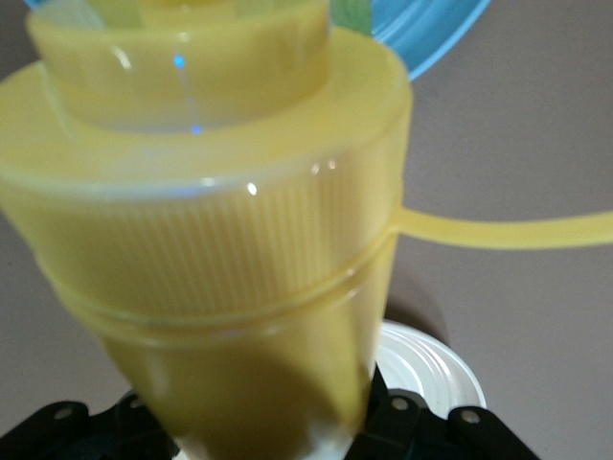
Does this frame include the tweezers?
no
Of point (339, 191) and point (530, 293), which sits deeper in the scene?
point (530, 293)
Are the camera and the blue plate @ (435, 38) less than 300 millimeters apart?
yes
Taking 200 millimeters as the threshold, is point (171, 377) beyond it from the camera?
no
What is the depth value of the bottle @ (220, 241) in mm?
110 millimeters
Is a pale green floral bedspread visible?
no
